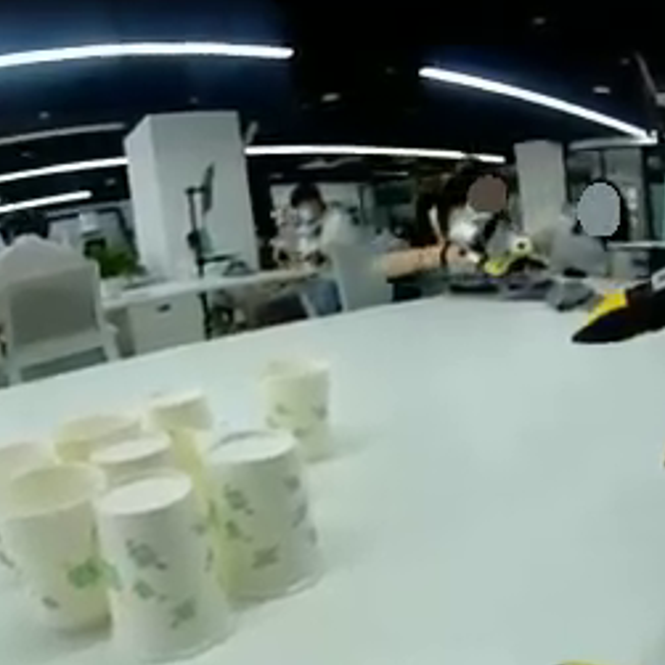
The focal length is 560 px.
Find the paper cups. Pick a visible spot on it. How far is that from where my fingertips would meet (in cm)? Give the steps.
Where the fingertips would meet: pixel (252, 633), depth ~ 12.4 cm
Paper cups: pixel (144, 523), depth ~ 26.0 cm
Forward = object depth - fingertip depth = 26.0 - 12.4 = 13.6 cm
Right of the fingertips ~ -5.4 cm
Down from the fingertips ~ 0.0 cm
Total distance = sqrt(forward**2 + right**2 + down**2) = sqrt(13.6**2 + (-5.4)**2 + 0.0**2) = 14.6 cm
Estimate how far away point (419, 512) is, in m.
0.387
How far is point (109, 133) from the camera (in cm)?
490.2
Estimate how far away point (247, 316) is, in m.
3.692
